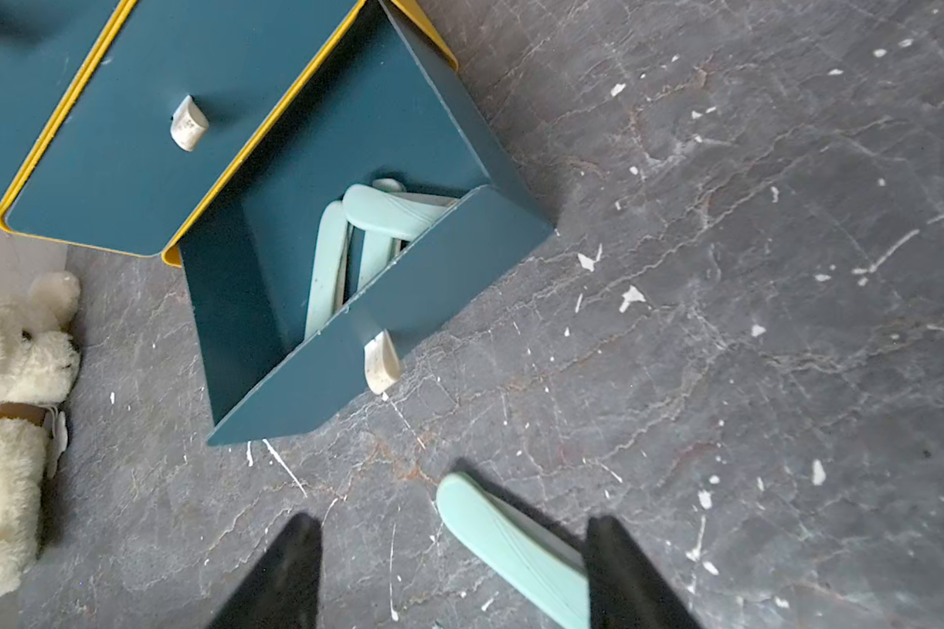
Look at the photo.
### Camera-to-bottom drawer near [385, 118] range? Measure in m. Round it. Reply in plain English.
Close to 0.31m.

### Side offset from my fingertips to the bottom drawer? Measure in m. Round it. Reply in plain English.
0.05m left, roughly.

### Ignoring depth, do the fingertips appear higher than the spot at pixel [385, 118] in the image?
No.

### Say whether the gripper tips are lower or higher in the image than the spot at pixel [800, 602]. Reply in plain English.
The gripper tips are higher in the image.

